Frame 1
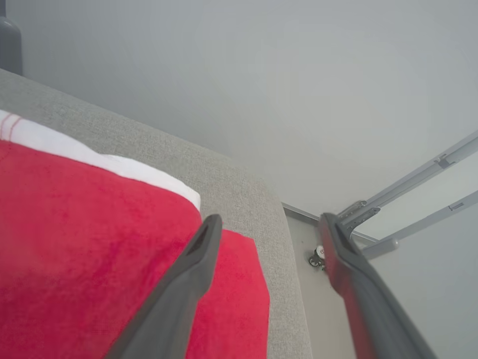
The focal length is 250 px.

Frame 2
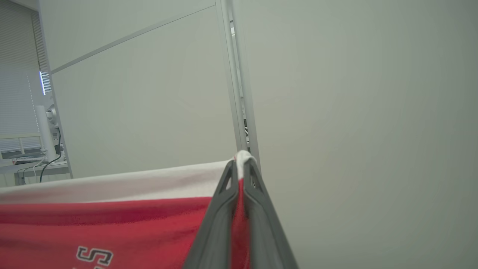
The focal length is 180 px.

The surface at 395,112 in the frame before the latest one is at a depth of 51.4 centimetres.
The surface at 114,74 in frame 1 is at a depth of 52.9 centimetres.
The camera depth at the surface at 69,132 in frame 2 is 80.5 centimetres.
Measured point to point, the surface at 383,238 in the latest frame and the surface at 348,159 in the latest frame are 25.6 centimetres apart.
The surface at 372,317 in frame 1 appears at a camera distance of 5.5 centimetres.
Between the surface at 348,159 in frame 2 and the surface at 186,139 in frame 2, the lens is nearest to the surface at 348,159 in frame 2.
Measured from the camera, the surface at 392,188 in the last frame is 50.7 centimetres away.
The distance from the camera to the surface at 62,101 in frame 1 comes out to 26.3 centimetres.
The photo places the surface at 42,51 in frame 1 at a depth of 51.2 centimetres.
